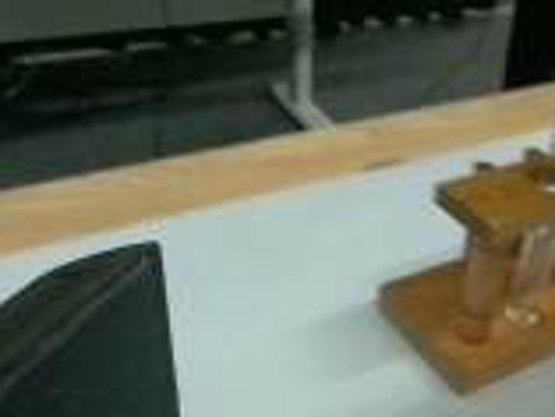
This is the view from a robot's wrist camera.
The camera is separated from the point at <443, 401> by 30.9 centimeters.
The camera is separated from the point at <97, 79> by 216.0 centimeters.
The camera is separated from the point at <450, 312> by 33.3 centimeters.
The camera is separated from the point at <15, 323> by 7.5 centimeters.
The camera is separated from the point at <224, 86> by 214.2 centimeters.
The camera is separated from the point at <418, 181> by 46.2 centimeters.
